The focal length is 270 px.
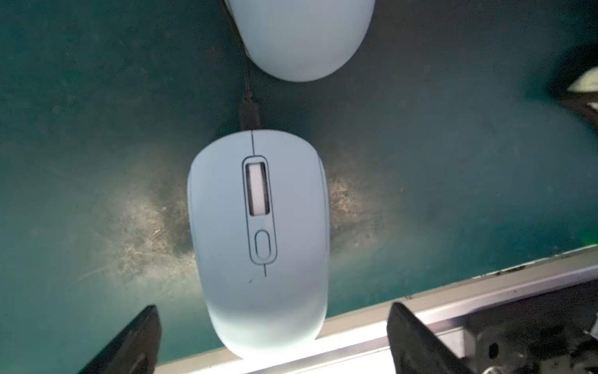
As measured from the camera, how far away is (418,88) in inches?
5.33

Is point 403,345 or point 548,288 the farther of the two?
point 548,288

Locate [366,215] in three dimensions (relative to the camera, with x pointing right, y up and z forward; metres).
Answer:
(0.035, -0.014, 0.148)

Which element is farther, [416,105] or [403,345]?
[416,105]

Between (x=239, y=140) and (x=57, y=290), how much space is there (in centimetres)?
12.7

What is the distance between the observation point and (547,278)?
181 mm

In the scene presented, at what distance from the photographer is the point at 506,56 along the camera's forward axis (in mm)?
139

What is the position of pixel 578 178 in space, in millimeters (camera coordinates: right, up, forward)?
(151, 5, 166)

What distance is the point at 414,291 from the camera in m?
0.167

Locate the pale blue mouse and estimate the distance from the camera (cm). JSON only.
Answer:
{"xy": [258, 238], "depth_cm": 10.0}

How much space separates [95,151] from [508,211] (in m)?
0.218

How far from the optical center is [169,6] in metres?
0.105

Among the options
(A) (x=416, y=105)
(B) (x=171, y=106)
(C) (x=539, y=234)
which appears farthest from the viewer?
(C) (x=539, y=234)

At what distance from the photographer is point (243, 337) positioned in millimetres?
106

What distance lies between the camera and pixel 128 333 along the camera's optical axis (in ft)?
0.260

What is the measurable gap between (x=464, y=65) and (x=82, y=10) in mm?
176

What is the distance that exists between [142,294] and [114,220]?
41 mm

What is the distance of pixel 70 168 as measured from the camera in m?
0.114
